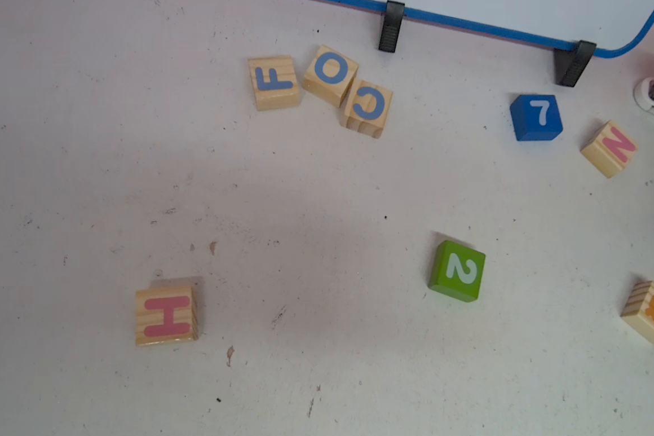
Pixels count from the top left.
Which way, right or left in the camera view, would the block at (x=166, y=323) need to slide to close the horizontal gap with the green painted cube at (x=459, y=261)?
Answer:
right
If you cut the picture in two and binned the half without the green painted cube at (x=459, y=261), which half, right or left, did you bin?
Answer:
left
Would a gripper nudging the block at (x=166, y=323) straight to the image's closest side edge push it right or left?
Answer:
left
